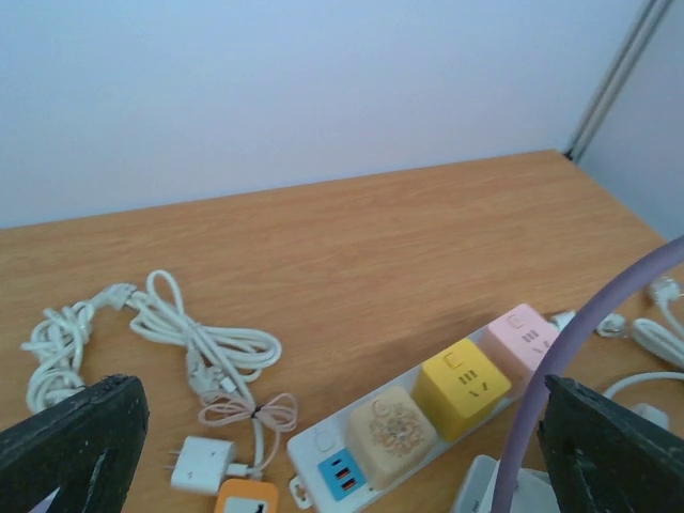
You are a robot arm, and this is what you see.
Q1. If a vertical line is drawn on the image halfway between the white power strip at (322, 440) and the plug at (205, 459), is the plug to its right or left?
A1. Left

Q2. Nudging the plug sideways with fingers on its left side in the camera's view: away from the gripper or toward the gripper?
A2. Toward the gripper

